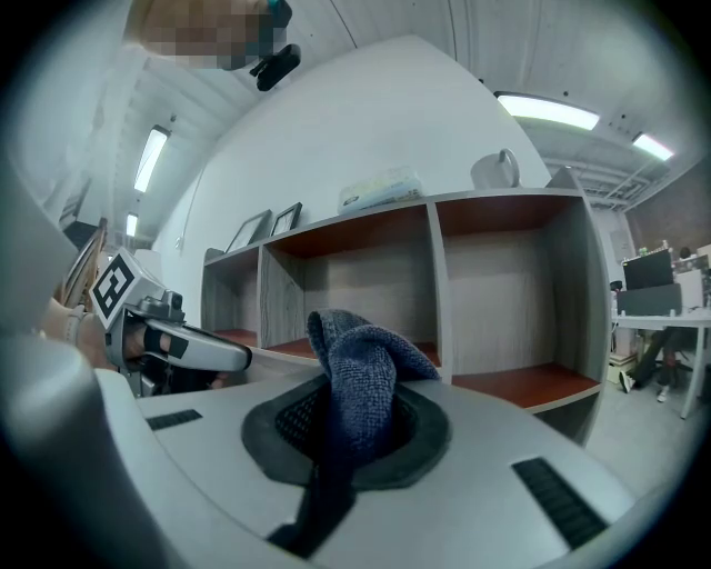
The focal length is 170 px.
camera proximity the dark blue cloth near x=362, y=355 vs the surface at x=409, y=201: dark blue cloth near x=362, y=355
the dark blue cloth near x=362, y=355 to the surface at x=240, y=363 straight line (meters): 0.132
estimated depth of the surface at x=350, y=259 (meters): 0.379
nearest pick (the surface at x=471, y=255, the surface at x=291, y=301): surface at x=471, y=255
